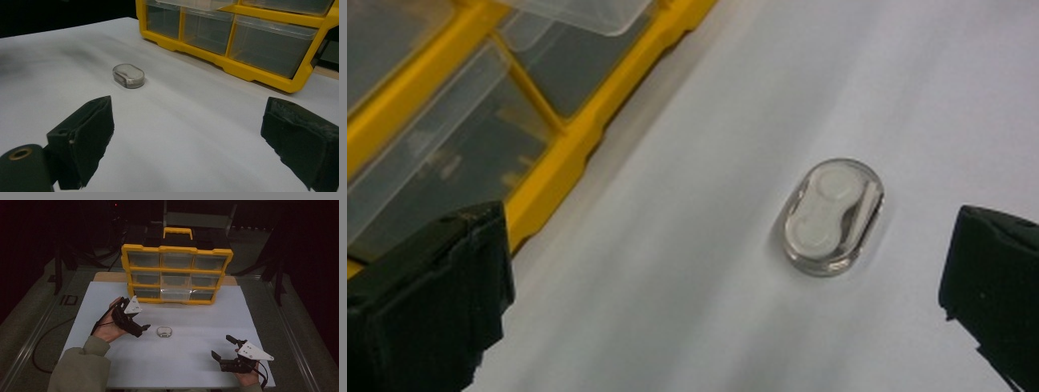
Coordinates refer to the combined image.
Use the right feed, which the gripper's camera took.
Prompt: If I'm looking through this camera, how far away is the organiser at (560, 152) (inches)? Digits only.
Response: 10.6

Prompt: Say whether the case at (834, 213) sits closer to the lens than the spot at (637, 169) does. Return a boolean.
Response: True

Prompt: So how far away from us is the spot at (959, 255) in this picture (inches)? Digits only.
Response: 3.3

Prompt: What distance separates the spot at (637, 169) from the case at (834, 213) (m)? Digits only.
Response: 0.126

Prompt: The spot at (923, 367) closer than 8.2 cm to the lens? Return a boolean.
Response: False

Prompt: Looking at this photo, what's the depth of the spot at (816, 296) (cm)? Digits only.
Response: 22.2

